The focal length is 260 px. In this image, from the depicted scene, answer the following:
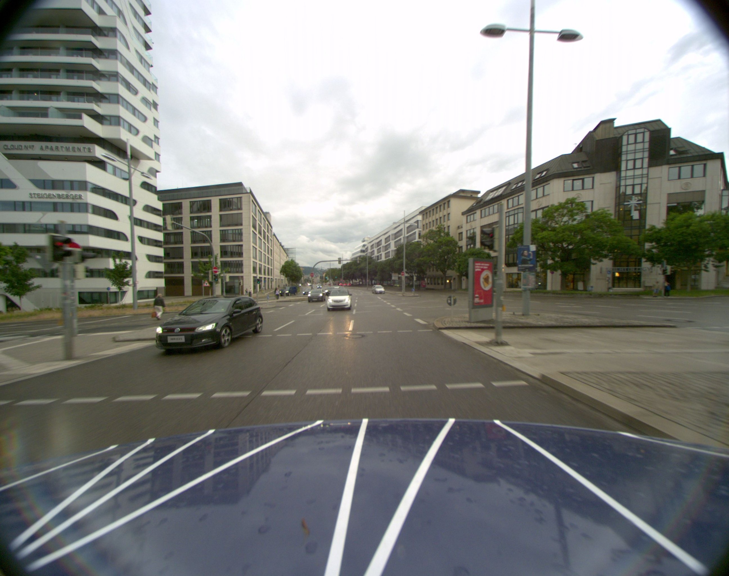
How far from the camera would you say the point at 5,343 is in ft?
33.9

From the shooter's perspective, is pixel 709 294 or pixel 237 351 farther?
pixel 709 294

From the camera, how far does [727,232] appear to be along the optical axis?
2704 cm

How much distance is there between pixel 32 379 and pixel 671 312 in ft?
81.4

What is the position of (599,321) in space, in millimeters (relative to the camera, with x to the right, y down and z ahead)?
(9257, 1208, 10145)

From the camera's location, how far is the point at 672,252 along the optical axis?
29.3 m

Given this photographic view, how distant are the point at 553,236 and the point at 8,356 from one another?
4039 cm

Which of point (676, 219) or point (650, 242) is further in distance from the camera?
point (650, 242)

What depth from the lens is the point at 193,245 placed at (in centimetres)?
5922

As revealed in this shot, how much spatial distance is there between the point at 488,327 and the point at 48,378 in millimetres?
11542

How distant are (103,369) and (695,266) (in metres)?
50.6

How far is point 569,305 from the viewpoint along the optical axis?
18.1 meters

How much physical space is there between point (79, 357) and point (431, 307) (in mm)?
16798

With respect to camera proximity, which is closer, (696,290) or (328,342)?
(328,342)

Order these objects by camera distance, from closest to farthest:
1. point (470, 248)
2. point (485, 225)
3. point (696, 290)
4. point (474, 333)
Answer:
point (474, 333) → point (696, 290) → point (470, 248) → point (485, 225)

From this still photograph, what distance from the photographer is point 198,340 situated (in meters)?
6.47

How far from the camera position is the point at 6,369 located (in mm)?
6201

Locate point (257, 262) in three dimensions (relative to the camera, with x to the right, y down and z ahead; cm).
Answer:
(-2688, -701, 6353)

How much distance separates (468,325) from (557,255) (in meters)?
31.7

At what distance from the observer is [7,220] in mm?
35204

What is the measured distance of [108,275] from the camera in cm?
3240

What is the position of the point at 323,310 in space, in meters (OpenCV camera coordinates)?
(-3.09, 1.43, 18.66)

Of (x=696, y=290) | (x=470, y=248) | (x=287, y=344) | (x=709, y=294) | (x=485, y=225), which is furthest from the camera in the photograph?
(x=485, y=225)
